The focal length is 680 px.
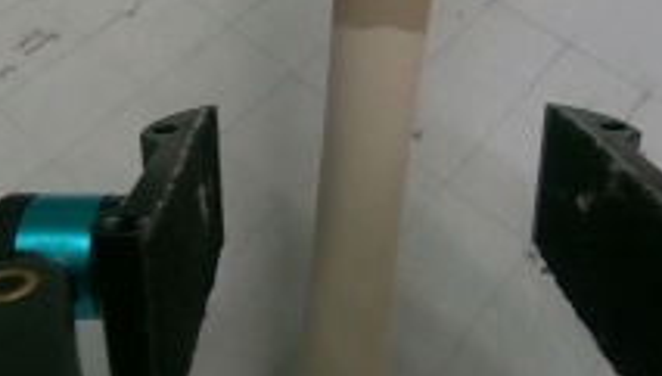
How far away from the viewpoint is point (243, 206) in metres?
0.125

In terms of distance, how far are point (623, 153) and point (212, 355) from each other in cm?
7.0

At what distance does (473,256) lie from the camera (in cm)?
12.3

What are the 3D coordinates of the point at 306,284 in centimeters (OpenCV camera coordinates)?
(-0.4, 1.6, 11.8)

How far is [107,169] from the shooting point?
12.7 cm

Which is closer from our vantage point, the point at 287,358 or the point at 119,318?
the point at 119,318

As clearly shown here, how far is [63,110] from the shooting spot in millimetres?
133

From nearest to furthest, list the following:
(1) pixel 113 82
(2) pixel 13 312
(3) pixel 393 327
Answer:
(2) pixel 13 312, (3) pixel 393 327, (1) pixel 113 82

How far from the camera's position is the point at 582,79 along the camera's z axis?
14.4 centimetres

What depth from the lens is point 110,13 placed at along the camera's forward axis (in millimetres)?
146

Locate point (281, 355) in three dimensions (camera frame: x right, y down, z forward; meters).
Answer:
(-0.008, 0.027, 0.112)

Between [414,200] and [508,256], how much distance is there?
19 millimetres

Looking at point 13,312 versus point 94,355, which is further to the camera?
point 94,355

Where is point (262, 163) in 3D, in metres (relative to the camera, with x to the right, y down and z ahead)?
(-0.013, -0.005, 0.130)

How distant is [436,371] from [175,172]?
5.9 cm

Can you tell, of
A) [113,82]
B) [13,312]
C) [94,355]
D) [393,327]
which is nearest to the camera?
[13,312]

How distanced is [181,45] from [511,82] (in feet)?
0.232

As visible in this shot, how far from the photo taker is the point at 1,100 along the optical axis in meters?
0.133

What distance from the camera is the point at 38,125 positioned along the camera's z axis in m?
0.131

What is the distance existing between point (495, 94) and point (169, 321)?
0.091 meters

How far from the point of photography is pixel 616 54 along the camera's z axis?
149mm

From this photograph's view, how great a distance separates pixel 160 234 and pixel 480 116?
0.085 metres

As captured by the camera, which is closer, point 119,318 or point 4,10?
point 119,318
